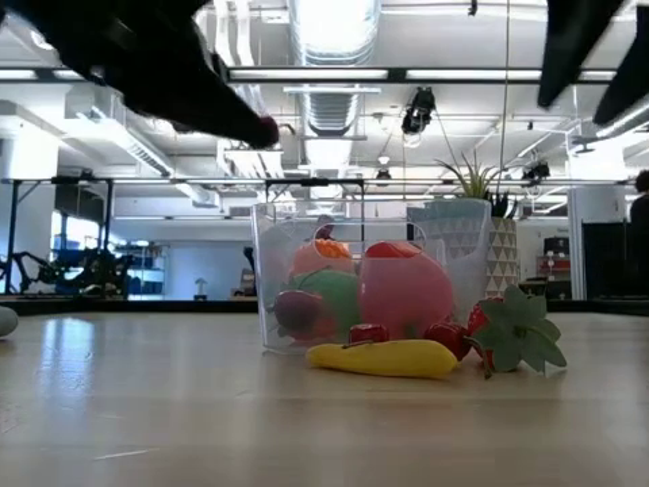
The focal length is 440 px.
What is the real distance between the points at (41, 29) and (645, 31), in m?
0.37
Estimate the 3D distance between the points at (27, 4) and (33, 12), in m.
0.005
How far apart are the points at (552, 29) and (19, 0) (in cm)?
31.8
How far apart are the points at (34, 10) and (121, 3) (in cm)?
11.1
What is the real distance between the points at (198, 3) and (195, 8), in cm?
0.4
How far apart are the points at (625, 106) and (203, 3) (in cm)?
28.3
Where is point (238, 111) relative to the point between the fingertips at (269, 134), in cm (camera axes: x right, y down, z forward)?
-1.8, -1.0, -1.6
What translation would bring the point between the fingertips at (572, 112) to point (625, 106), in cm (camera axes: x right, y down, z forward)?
2.7, -0.2, -0.8
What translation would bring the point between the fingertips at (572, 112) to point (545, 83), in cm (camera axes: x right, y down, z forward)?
-2.3, -1.4, -1.1
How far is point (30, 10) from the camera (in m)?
0.27
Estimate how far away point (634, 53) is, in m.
0.27
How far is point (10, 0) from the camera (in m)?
0.27
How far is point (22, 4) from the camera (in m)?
0.27
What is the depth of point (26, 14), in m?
0.27
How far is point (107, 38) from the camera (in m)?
0.24
